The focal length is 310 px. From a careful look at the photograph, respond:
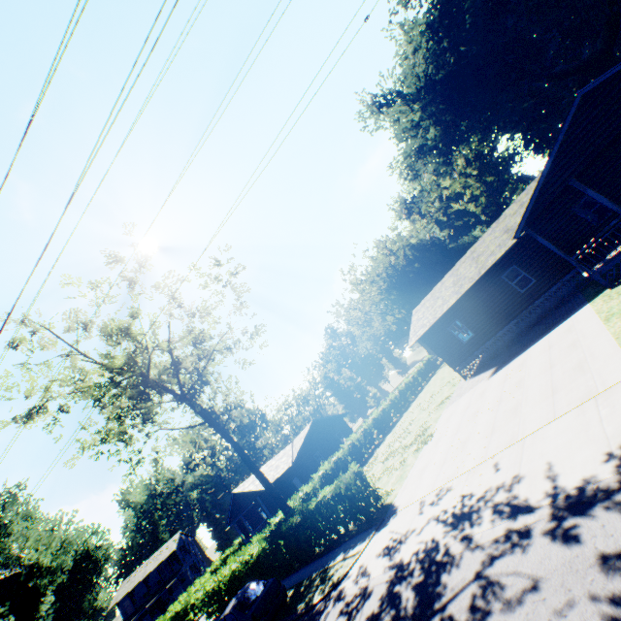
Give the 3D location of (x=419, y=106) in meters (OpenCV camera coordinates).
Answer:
(13.08, -24.48, 37.22)

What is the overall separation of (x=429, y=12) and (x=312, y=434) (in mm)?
48421

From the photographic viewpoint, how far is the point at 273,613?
12.0 m

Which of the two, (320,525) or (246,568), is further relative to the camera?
(246,568)

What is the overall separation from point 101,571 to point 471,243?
97135mm

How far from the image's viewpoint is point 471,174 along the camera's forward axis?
4572 cm

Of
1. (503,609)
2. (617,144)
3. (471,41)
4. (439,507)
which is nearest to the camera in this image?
(503,609)

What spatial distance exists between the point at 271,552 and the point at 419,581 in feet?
46.7

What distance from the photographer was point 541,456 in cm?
743

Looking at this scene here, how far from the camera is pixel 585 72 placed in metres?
35.1

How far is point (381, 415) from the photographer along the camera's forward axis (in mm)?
36219

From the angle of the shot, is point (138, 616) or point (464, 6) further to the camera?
point (138, 616)

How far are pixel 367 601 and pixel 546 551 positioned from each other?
18.2 ft

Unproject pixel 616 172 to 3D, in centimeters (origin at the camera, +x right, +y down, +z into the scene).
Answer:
(1614, -729, 1638)

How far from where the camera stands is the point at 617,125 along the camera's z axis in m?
12.7

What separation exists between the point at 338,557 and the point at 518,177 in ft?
264

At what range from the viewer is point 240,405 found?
86.8ft

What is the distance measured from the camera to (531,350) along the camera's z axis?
1581 cm

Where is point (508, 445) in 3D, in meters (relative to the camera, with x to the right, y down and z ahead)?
(5.95, 4.06, 9.31)

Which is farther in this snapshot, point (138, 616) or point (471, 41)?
point (138, 616)

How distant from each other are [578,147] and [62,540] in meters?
47.5

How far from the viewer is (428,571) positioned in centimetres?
731

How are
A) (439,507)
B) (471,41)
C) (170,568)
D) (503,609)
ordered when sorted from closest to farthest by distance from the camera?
(503,609)
(439,507)
(471,41)
(170,568)
